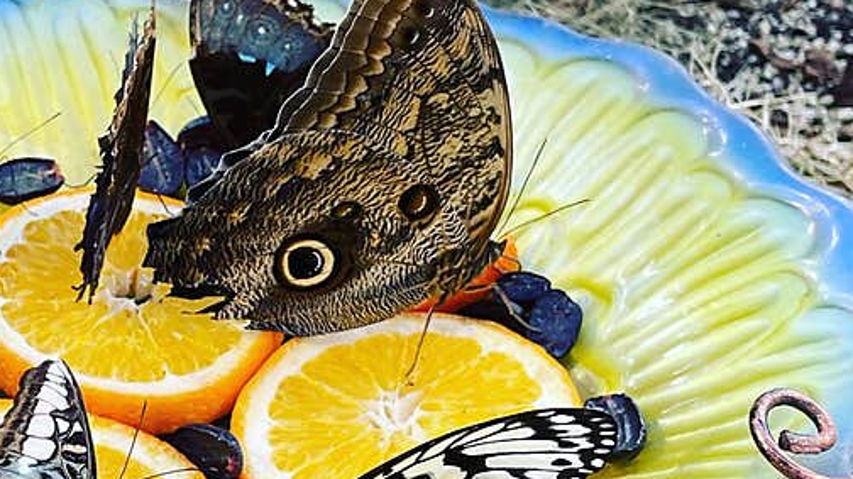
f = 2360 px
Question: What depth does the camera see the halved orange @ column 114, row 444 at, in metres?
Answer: 0.556 m

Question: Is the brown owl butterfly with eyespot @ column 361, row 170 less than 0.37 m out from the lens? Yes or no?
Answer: No

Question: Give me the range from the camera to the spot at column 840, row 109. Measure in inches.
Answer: 32.1 in

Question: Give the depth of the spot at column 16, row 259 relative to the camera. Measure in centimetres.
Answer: 59.3 cm

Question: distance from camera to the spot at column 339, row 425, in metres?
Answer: 0.567 m

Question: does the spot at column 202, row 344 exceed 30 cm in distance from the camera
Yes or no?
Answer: Yes

